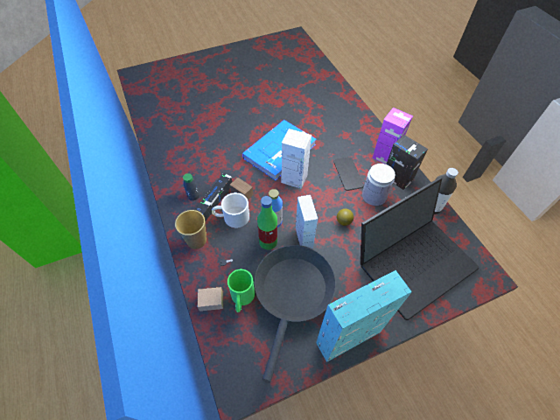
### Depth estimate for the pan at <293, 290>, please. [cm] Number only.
111.9

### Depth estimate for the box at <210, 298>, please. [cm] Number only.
107.0

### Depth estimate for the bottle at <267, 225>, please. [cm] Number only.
108.1

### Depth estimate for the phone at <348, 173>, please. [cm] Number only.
136.9

